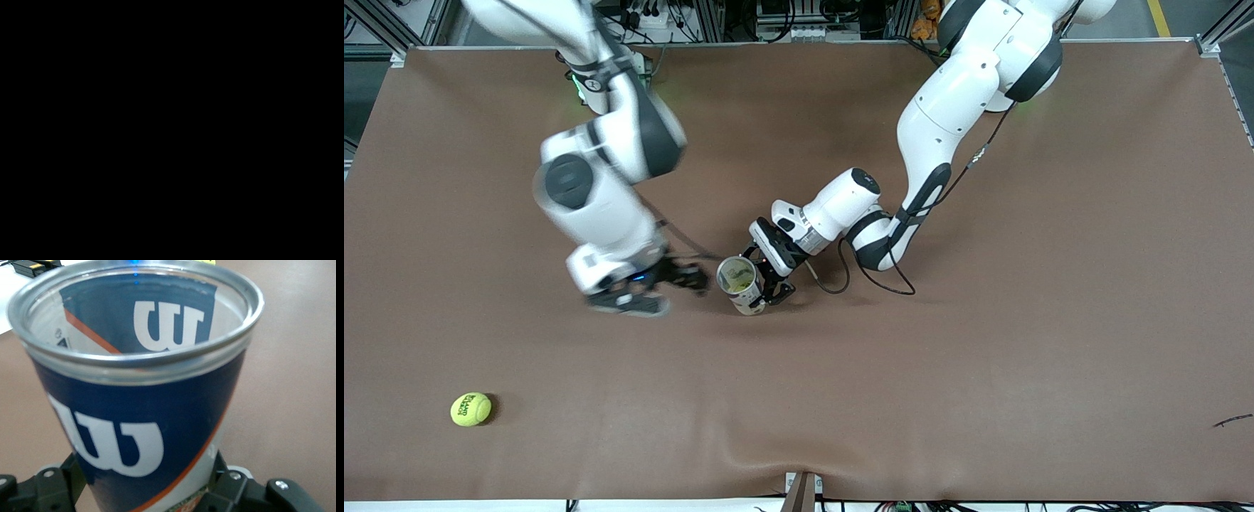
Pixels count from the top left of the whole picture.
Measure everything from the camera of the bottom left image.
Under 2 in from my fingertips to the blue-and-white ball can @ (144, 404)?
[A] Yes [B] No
[B]
